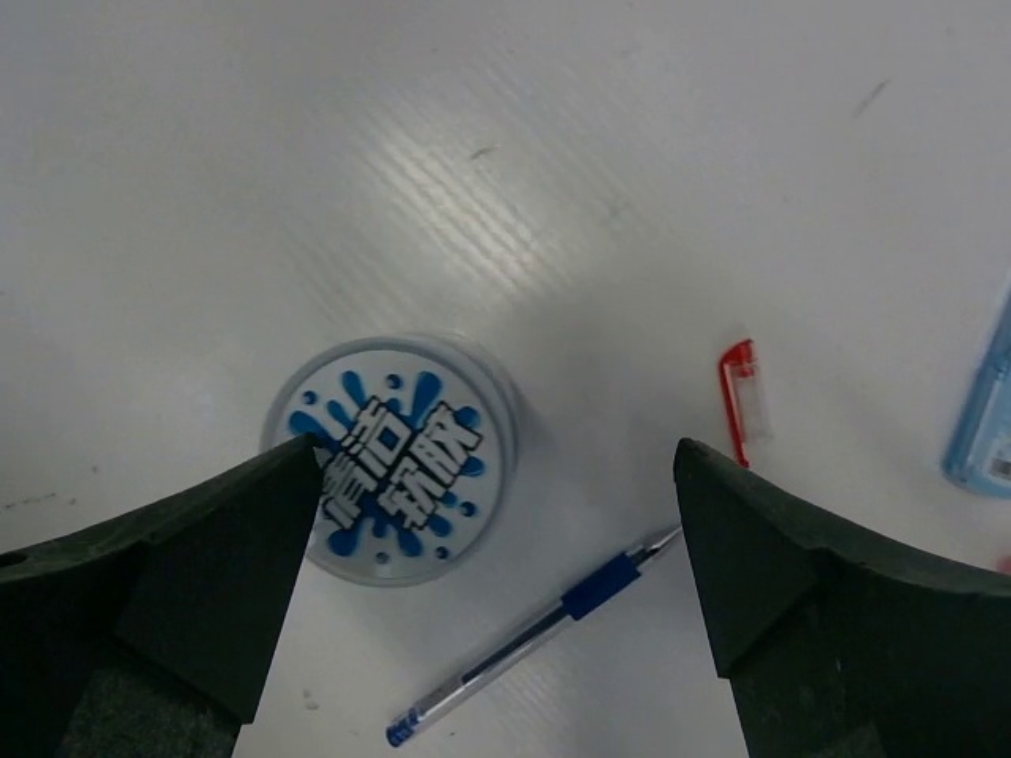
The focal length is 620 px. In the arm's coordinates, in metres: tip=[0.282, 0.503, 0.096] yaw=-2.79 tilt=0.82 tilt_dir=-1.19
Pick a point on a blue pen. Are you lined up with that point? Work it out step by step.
Blue pen: at (537, 640)
Spot straight below the gripper: (495, 452)
Offset right in the picture ≈ 0.010 m
Offset up in the picture ≈ -0.081 m
Picture right, in the arm's axes = (cos(yaw), sin(yaw)) = (cos(-2.79), sin(-2.79)) = (-0.939, -0.344)
Picture up, in the arm's axes = (-sin(yaw), cos(yaw)) = (0.344, -0.939)
Move = offset right * picture right + offset up * picture up = 0.010 * (-0.939, -0.344) + (-0.081) * (0.344, -0.939) = (-0.037, 0.073) m
Target = tip + move = (0.282, 0.503) + (-0.037, 0.073) = (0.245, 0.576) m
Distance to move = sqrt((-0.037)^2 + 0.073^2) = 0.082 m
Lined up (within 0.02 m)? 0.082 >= 0.02, so no
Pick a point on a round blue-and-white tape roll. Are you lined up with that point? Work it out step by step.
Round blue-and-white tape roll: at (397, 482)
Spot straight below the gripper: (495, 452)
Offset right in the picture ≈ -0.024 m
Offset up in the picture ≈ -0.008 m
Picture right, in the arm's axes = (cos(yaw), sin(yaw)) = (cos(-2.79), sin(-2.79)) = (-0.939, -0.344)
Picture up, in the arm's axes = (-sin(yaw), cos(yaw)) = (0.344, -0.939)
Move = offset right * picture right + offset up * picture up = -0.024 * (-0.939, -0.344) + (-0.008) * (0.344, -0.939) = (0.020, 0.016) m
Target = tip + move = (0.282, 0.503) + (0.020, 0.016) = (0.302, 0.519) m
Distance to move = sqrt(0.020^2 + 0.016^2) = 0.026 m
Lined up (within 0.02 m)? 0.026 >= 0.02, so no
